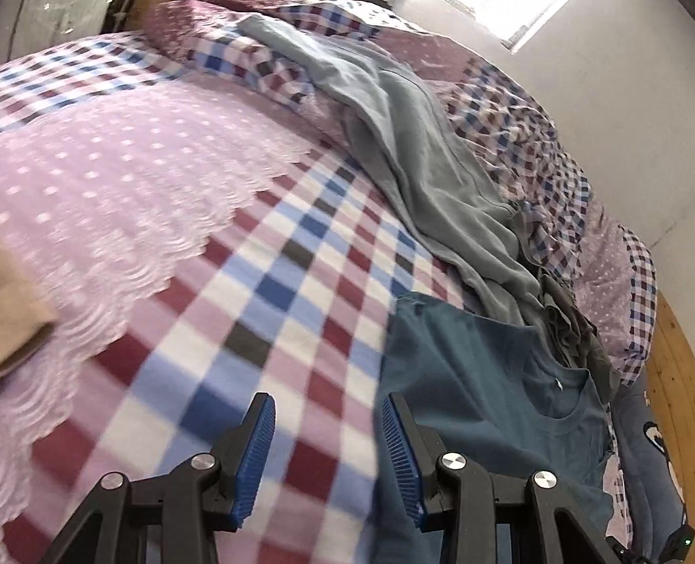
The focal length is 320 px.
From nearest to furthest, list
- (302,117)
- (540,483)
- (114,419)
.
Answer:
(540,483) → (114,419) → (302,117)

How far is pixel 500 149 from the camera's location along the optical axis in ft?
1.917

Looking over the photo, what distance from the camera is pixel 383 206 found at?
38.6 cm

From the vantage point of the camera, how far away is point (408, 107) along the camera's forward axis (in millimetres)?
451

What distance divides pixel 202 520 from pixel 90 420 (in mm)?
73

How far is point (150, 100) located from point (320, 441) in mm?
391

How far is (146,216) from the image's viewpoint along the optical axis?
0.168m

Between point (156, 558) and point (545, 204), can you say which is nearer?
point (156, 558)

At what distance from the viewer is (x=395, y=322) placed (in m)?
0.231

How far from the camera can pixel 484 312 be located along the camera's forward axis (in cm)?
36.1

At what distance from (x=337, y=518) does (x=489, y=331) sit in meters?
0.270

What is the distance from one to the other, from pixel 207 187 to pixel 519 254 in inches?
19.29

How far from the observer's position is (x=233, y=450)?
75mm

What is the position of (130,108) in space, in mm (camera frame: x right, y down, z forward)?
(-224, -197, 242)

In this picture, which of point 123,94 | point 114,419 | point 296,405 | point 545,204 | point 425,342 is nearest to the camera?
point 114,419

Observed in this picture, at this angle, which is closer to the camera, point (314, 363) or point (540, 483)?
point (540, 483)

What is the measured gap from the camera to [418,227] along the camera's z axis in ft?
1.326

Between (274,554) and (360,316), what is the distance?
0.170m

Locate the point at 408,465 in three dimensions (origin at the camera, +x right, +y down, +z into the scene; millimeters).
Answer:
(18, 50, 75)

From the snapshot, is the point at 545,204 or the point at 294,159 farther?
the point at 545,204

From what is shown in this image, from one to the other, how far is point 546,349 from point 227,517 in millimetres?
411

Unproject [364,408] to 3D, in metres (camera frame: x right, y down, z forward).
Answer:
(0.010, 0.073, 0.174)

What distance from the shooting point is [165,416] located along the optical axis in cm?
10.2
